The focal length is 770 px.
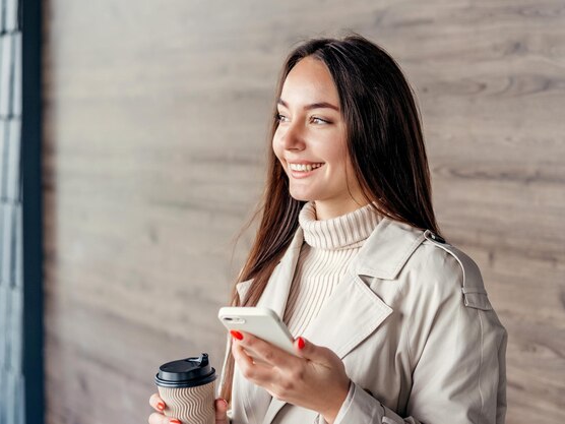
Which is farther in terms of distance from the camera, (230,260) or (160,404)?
(230,260)

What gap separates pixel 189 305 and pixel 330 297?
5.07 ft

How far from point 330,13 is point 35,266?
2155 millimetres

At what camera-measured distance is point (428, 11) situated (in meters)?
1.97

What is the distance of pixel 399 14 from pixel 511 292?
0.78 m

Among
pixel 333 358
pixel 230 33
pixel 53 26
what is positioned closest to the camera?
pixel 333 358

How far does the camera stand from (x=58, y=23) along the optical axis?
357 cm

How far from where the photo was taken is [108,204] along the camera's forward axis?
3.25 m

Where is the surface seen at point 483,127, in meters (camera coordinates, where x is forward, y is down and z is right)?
(1.85, -0.20, 0.48)

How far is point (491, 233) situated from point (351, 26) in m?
0.74

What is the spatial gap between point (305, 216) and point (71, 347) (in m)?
2.41

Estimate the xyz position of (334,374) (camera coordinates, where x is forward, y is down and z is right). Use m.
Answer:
(1.13, 0.24, 0.08)

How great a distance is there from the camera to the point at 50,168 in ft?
12.0

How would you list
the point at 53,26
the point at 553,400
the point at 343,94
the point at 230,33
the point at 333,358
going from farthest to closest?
the point at 53,26 > the point at 230,33 > the point at 553,400 > the point at 343,94 > the point at 333,358

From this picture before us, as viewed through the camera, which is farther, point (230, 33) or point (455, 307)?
point (230, 33)

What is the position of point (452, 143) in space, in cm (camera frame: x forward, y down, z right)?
(192, -17, 42)

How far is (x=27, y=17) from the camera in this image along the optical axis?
3621 mm

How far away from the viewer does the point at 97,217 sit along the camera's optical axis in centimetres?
334

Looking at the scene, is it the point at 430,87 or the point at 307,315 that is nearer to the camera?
the point at 307,315

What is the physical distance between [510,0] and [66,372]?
272 centimetres

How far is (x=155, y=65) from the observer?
2935mm

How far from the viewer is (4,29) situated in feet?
12.1

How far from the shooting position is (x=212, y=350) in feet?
8.93
